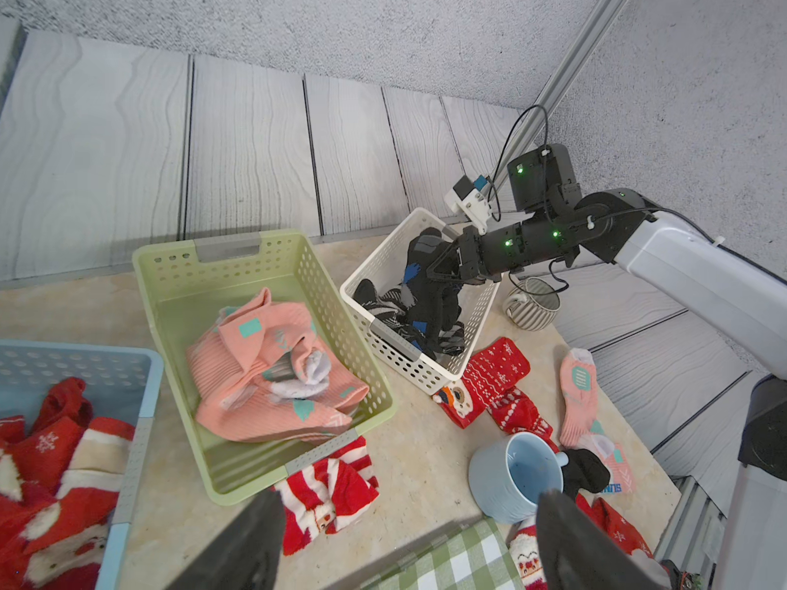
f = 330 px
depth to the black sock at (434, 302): 19.6 inches
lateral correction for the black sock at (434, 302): right
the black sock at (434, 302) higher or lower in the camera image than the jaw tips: higher
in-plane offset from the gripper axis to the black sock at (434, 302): 2.0 inches to the right and 4.9 inches down
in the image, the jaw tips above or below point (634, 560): above
